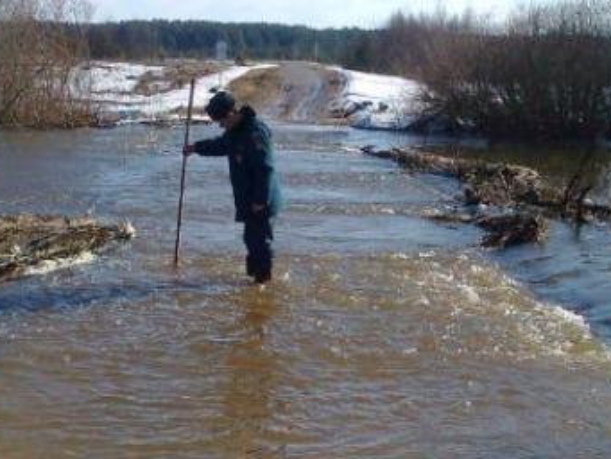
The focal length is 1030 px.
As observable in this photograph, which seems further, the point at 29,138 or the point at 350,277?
the point at 29,138

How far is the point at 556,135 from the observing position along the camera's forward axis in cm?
4037

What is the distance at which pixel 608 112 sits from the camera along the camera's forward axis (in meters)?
40.6

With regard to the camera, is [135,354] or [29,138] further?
[29,138]

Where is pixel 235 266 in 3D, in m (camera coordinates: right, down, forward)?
(-0.74, 0.39, 10.94)

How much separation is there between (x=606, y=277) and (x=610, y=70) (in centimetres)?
3009

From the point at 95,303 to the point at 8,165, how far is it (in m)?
14.6

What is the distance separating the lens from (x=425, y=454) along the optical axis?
577 centimetres

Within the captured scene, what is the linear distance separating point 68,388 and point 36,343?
3.73 ft

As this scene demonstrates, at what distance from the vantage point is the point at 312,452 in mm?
5716

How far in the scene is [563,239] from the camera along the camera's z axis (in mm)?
14469

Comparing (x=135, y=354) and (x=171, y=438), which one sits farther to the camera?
(x=135, y=354)

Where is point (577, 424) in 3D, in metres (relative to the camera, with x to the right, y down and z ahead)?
(1.68, 1.20, 6.38)

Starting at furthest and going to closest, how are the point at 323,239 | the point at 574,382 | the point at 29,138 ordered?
the point at 29,138 → the point at 323,239 → the point at 574,382

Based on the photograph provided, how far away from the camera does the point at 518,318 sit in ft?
30.3

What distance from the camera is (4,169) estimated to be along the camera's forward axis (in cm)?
2188

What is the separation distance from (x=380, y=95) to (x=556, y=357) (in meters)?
50.0

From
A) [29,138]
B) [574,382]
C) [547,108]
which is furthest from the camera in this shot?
[547,108]

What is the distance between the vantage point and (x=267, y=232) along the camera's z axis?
9.71m

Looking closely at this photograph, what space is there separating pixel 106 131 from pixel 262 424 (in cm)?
3028

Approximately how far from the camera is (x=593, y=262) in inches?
499

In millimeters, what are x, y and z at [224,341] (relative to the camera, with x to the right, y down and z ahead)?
(-618, 858, 7902)

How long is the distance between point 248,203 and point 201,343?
7.11 feet
